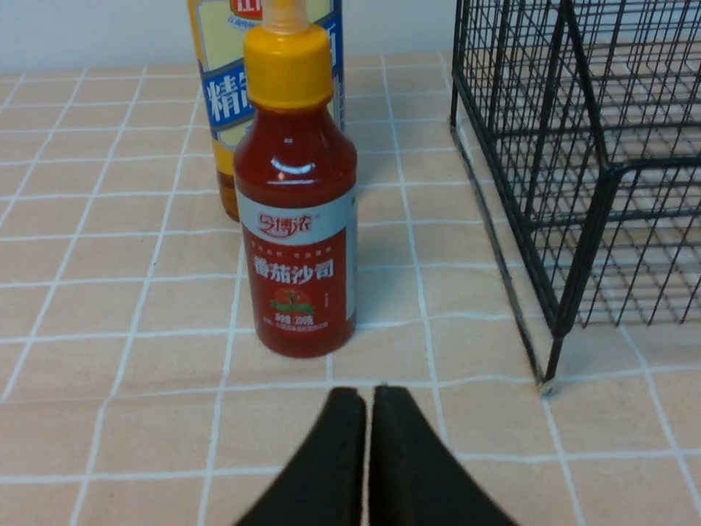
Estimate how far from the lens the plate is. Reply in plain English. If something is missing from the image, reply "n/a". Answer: n/a
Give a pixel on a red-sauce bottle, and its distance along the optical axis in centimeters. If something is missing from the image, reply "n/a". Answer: <294, 242>, 26.3 cm
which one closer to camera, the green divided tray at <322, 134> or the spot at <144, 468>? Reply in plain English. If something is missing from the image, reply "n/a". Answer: n/a
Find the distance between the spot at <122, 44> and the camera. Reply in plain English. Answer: The photo places the spot at <122, 44> at a depth of 54.3 cm.
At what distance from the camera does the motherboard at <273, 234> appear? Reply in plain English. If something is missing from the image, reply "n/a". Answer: n/a
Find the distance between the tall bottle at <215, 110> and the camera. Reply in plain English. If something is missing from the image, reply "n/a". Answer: The estimated depth of the tall bottle at <215, 110> from the camera is 34.5 cm.
